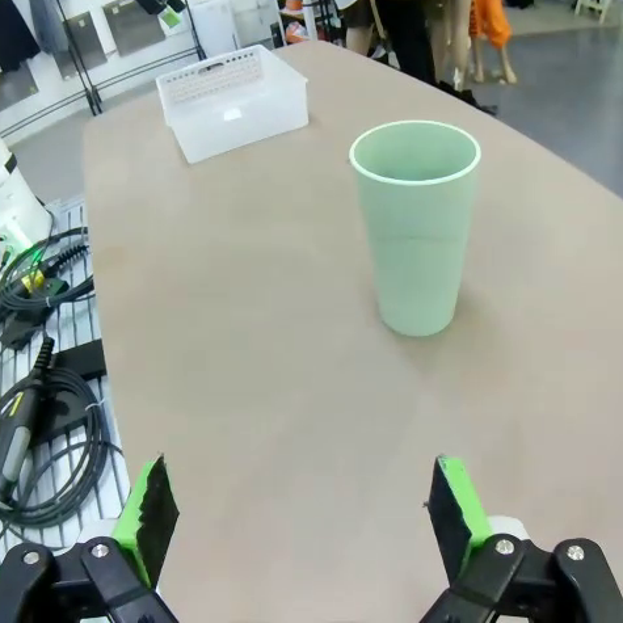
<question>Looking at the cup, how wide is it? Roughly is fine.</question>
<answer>7 cm</answer>
